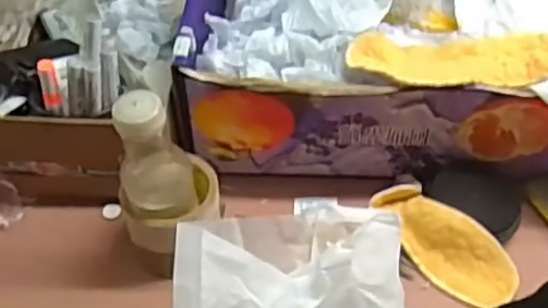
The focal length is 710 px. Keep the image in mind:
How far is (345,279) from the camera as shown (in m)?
0.510

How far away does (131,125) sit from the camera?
574 millimetres

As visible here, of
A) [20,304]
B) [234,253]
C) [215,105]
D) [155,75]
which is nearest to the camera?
[234,253]

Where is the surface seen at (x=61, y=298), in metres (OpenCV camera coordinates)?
(-0.182, 0.124, 0.625)

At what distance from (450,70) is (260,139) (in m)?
0.202

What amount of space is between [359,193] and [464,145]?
12.3 centimetres

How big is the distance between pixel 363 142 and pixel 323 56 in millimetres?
98

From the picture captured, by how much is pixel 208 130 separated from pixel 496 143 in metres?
0.291

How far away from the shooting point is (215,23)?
72.3cm

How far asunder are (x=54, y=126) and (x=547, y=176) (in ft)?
1.677

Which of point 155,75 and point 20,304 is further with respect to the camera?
point 155,75

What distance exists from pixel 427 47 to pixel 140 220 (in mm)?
319

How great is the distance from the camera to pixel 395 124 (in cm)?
68.8

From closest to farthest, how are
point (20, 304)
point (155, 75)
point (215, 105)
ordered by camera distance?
point (20, 304), point (215, 105), point (155, 75)

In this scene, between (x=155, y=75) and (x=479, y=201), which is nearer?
(x=479, y=201)

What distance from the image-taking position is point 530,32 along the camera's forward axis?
26.30 inches

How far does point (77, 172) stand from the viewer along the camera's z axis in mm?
724

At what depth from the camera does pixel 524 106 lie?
65.2 cm

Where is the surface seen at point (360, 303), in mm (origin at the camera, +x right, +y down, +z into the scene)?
(63, 109, 511)

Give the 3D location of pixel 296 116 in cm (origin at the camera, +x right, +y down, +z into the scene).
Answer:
(2.2, -3.6, 69.0)

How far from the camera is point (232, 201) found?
2.446 feet

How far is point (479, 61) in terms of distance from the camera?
0.660 metres

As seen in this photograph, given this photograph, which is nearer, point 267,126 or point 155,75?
point 267,126
